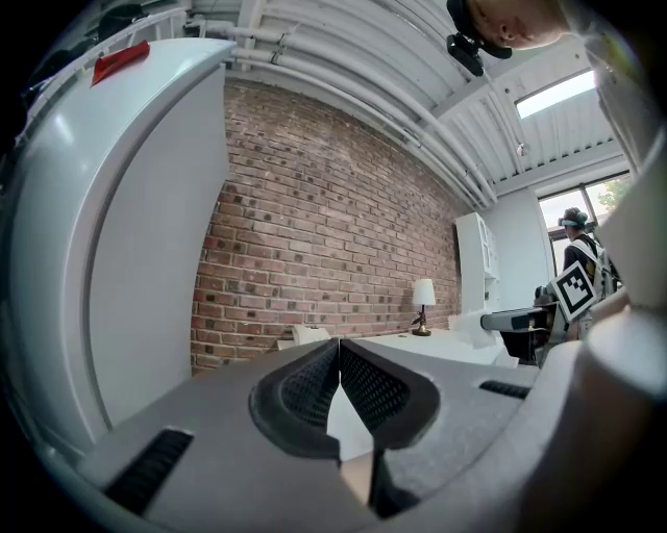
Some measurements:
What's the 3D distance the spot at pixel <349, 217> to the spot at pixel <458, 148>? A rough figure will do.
152 cm
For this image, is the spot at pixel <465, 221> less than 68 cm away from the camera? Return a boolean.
false
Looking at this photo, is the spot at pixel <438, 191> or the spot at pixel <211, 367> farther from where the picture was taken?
the spot at pixel <438, 191>
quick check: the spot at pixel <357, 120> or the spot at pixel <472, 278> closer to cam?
the spot at pixel <357, 120>
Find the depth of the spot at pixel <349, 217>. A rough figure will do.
92 cm
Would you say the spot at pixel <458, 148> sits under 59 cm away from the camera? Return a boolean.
false
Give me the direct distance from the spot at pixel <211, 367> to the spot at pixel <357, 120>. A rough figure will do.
201 cm
